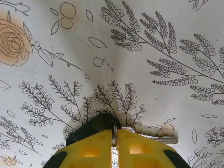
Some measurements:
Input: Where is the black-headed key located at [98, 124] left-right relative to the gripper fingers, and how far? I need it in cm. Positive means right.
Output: -1.1
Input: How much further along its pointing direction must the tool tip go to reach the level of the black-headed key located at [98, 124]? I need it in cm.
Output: 0.6
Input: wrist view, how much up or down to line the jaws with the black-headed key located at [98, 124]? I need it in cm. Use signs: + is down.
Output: -0.5
